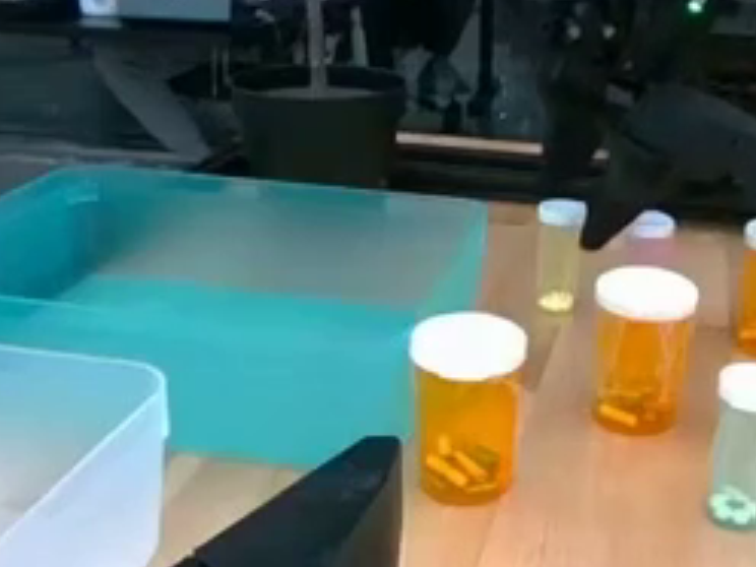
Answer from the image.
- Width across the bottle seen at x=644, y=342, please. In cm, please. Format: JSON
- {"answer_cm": 3.9}
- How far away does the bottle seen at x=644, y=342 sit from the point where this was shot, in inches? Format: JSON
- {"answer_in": 16.5}
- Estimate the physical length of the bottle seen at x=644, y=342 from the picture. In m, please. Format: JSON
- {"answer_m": 0.074}
